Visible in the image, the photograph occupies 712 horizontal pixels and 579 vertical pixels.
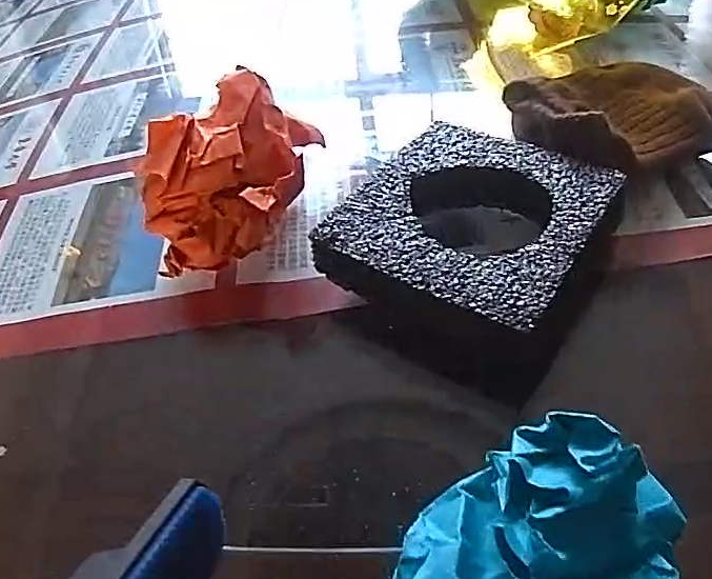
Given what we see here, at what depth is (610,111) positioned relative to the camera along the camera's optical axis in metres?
0.213

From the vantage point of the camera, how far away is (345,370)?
16.3cm

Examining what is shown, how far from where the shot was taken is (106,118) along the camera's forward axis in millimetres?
276

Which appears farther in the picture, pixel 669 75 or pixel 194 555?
pixel 669 75

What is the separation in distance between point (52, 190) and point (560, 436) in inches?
8.72

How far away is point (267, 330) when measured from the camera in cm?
17.6

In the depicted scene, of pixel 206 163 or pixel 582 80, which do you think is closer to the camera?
pixel 206 163

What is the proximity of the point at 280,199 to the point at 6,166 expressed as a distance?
0.567ft

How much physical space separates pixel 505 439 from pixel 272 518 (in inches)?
2.21

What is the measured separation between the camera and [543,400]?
0.486 feet

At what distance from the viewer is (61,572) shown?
134mm

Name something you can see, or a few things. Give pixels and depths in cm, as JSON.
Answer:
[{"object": "orange paper ball", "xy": [219, 170], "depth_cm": 17.2}]

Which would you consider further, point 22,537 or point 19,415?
point 19,415

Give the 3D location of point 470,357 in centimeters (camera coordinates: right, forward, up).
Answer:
(2.8, 16.0, -1.7)

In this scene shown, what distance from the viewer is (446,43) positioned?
283 millimetres

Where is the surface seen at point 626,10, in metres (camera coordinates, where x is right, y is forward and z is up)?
(0.114, 0.247, 0.125)

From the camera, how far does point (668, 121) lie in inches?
8.01

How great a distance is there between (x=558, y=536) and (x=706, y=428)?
0.226 feet
